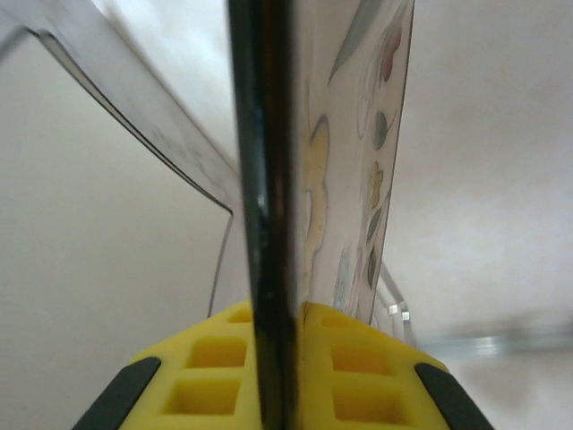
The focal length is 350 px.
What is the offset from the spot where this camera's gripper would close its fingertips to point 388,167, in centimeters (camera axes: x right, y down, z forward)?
(6.4, -5.9, 12.7)

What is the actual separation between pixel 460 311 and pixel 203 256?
1.842ft

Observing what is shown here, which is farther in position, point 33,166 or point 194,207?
point 194,207

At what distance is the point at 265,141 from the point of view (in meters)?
0.05

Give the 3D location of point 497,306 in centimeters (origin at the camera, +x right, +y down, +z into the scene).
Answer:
(40.0, 17.6, 65.5)

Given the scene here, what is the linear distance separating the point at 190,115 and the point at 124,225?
16.2cm

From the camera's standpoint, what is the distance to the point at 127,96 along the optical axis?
0.31 metres

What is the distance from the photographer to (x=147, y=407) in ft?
0.17

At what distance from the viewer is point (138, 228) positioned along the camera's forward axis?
28.7 cm

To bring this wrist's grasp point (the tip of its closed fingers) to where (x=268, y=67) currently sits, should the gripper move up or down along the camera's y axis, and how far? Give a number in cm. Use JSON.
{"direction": "up", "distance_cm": 4.8}

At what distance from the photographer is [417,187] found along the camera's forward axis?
0.43m

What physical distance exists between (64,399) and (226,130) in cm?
28.6

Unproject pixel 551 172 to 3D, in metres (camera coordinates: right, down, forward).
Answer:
(0.300, -0.046, 0.390)

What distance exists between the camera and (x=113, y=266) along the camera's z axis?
10.16 inches

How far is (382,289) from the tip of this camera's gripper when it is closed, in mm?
588

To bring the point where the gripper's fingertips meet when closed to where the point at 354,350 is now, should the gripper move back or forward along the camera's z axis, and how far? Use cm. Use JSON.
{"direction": "back", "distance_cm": 2.5}

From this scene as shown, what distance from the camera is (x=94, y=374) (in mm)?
226

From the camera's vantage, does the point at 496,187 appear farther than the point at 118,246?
Yes

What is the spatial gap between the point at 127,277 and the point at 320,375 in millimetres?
243

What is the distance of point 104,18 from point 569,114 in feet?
1.45

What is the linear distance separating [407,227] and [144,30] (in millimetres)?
398

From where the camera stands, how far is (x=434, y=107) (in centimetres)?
34.4

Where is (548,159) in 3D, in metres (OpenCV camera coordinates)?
(0.285, -0.058, 0.376)

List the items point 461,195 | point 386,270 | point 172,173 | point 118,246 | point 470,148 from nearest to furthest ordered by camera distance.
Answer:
1. point 118,246
2. point 172,173
3. point 470,148
4. point 461,195
5. point 386,270

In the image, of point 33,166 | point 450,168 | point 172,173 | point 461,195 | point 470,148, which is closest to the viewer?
point 33,166

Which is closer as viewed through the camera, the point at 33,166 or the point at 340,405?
the point at 340,405

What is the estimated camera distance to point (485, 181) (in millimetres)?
411
